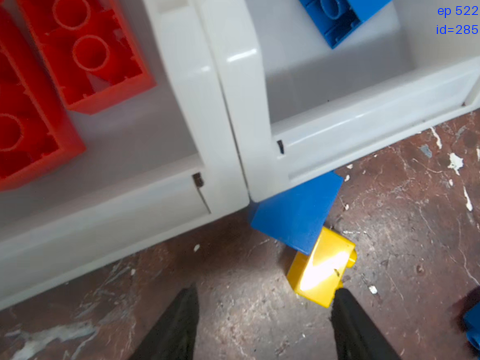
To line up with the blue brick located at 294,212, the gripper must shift right.
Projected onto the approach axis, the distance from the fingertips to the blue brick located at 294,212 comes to 0.04 m.
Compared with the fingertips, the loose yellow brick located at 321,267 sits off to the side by 0.03 m to the right.
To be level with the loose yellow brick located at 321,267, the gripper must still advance 0.03 m.
